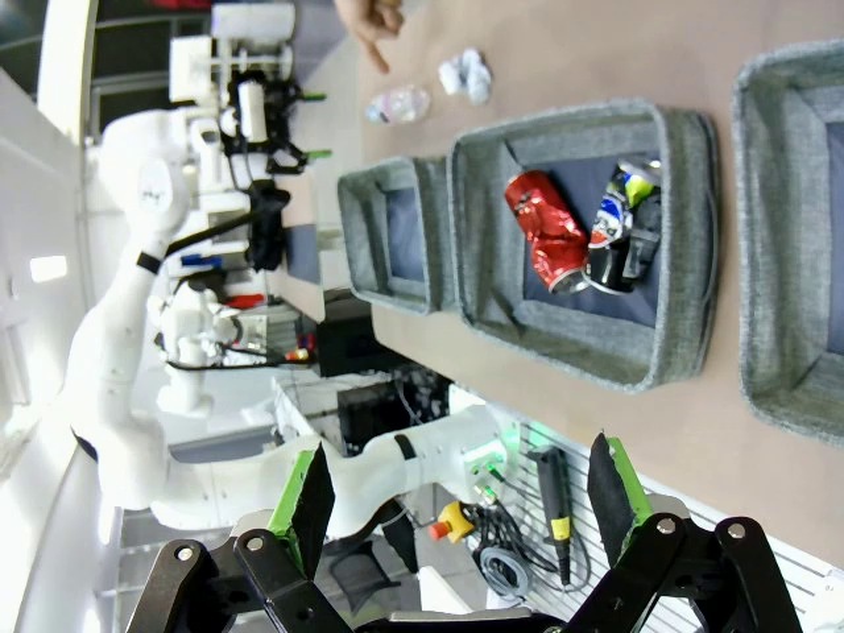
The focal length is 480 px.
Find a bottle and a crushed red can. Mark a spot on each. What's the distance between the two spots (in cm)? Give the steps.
Bottle: at (405, 104), depth ≈ 69.1 cm
Crushed red can: at (558, 240), depth ≈ 45.5 cm
Offset in the image plane ≈ 30.3 cm
Depth offset = 69.1 − 45.5 = 23.6 cm
Straight-line distance = √(offset in the image plane² + depth offset²) = √(30.3² + 23.6²) = 38.4 cm
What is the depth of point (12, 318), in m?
2.51
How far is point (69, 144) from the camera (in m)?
4.23
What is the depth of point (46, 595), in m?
1.87
